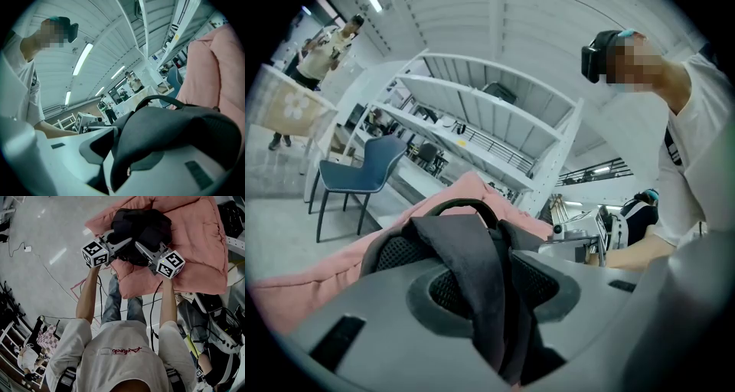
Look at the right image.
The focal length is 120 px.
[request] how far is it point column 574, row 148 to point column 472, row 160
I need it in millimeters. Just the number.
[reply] 7169
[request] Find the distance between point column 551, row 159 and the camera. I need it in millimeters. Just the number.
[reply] 733
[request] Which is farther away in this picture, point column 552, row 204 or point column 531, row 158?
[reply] point column 552, row 204
